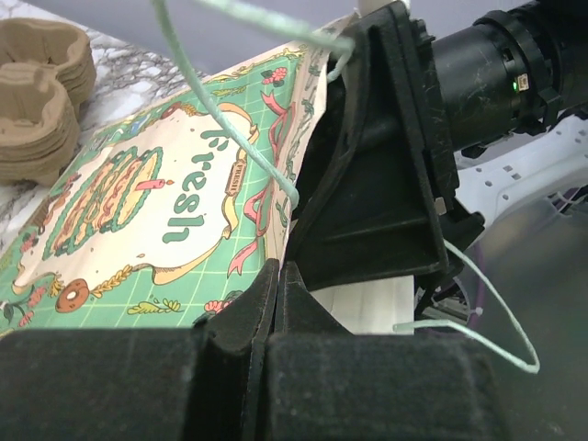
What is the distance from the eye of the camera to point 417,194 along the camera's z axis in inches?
5.68

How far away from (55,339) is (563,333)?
0.53m

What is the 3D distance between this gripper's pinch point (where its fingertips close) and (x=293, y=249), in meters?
0.01

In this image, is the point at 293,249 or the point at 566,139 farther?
the point at 566,139

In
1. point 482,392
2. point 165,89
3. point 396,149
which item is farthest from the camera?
point 165,89

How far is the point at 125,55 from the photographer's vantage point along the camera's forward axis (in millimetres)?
564

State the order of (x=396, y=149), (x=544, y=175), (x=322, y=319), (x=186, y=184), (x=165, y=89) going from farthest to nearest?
1. (x=165, y=89)
2. (x=544, y=175)
3. (x=186, y=184)
4. (x=396, y=149)
5. (x=322, y=319)

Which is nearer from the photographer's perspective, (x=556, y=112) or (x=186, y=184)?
(x=556, y=112)

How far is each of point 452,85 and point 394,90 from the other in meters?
0.05

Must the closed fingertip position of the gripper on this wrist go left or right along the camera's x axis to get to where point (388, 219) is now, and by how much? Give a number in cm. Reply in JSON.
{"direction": "right", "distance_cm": 4.5}

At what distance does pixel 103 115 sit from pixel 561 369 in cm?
63.6

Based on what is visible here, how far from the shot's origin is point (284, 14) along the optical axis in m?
0.51

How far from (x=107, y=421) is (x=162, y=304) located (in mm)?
147

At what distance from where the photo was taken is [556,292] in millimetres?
453

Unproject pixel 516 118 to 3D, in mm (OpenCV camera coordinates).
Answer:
(105, -51, 170)

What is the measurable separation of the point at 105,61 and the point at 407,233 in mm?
579

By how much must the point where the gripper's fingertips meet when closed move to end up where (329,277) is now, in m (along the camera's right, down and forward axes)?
(0.022, 0.006, 0.019)

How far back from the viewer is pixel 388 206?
5.99 inches

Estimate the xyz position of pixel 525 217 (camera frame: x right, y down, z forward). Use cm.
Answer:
(34.0, -1.1, 52.7)

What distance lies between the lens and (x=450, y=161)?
0.523 feet

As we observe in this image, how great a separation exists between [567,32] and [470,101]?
4.9cm

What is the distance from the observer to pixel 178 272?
17.5 centimetres

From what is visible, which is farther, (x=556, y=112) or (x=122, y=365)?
(x=556, y=112)

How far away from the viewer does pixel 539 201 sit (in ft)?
1.82

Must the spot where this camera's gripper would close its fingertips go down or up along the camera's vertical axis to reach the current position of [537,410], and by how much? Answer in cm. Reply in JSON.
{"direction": "down", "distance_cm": 16.8}

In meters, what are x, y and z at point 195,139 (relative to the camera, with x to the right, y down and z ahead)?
(-0.065, -0.055, 0.231)

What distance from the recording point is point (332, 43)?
132mm
